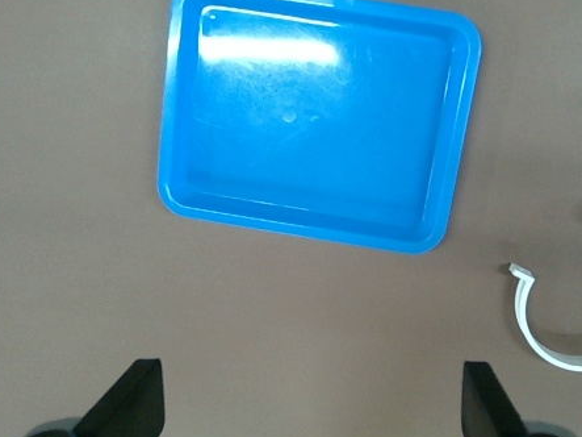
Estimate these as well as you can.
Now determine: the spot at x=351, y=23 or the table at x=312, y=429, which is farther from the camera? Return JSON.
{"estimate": "table at x=312, y=429"}
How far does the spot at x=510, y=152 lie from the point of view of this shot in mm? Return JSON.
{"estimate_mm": 554}
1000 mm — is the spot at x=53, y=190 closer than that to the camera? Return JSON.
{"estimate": true}
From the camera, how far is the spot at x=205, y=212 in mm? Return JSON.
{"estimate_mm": 601}
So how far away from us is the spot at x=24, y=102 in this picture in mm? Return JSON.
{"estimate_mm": 632}
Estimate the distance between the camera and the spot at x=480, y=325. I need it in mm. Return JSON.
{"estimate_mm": 608}
